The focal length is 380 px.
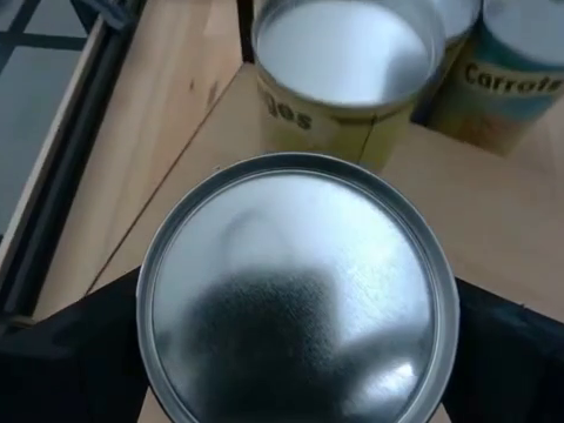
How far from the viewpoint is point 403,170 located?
225 millimetres

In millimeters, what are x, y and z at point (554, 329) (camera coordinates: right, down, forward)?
(48, 21, 70)

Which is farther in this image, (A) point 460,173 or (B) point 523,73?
(A) point 460,173

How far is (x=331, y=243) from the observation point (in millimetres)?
87

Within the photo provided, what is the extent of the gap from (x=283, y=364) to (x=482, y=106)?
20.4 cm

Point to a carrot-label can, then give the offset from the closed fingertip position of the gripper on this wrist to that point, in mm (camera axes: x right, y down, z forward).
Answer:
(526, 59), offset (114, -93, 79)

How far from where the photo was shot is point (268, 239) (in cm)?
8.7

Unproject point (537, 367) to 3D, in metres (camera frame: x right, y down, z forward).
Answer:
(0.042, 0.026, 0.065)

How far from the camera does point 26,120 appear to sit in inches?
48.02

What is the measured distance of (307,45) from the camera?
0.129 metres

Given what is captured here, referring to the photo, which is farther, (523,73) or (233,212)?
(523,73)

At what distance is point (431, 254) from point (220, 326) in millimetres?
49

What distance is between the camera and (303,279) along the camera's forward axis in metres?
0.084

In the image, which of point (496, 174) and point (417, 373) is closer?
point (417, 373)

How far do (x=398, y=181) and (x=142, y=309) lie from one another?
178 mm

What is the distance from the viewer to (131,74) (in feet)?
1.011

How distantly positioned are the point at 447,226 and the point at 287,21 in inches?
5.50

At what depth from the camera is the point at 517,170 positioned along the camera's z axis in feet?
0.738
